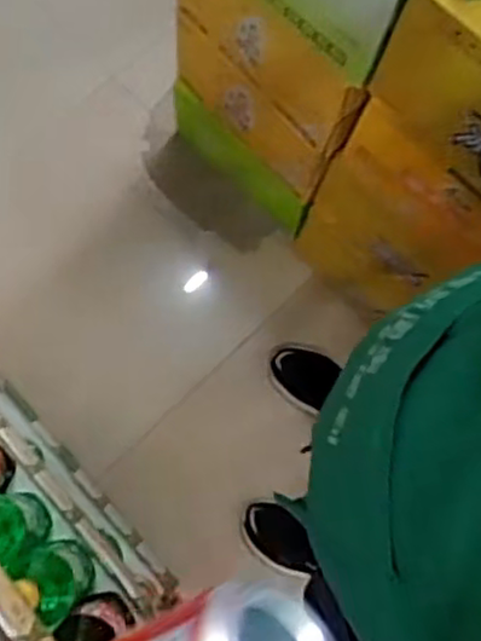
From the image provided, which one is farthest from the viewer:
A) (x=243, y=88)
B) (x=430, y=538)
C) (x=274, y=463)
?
(x=274, y=463)

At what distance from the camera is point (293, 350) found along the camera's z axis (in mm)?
1616

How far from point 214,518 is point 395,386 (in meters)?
1.09

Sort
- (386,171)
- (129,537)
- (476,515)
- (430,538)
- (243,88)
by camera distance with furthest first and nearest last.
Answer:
(129,537)
(243,88)
(386,171)
(430,538)
(476,515)

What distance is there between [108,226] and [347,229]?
23.14 inches

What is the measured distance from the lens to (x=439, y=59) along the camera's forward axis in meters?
0.83

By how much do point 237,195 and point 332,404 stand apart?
110.8 centimetres

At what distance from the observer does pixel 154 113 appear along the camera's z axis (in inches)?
68.23

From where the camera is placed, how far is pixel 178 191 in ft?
5.58

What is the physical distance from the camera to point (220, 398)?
1622mm

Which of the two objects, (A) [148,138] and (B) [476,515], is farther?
(A) [148,138]

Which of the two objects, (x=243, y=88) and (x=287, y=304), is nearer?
(x=243, y=88)

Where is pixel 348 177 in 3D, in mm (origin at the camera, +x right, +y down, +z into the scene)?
(162, -216, 1239)

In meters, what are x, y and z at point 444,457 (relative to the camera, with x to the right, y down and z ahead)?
(0.105, 0.070, 0.448)

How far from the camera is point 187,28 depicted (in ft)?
4.37

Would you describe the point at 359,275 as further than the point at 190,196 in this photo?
No

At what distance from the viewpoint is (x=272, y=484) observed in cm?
158.4

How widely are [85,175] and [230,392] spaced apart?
0.55 metres

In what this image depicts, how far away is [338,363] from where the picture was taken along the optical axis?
1622 mm

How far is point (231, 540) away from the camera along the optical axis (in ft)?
5.05

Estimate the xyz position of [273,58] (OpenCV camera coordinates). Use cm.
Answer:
(4.8, -36.9, 113.6)

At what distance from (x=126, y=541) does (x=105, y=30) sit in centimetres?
128.2

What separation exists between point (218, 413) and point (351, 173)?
59.2cm
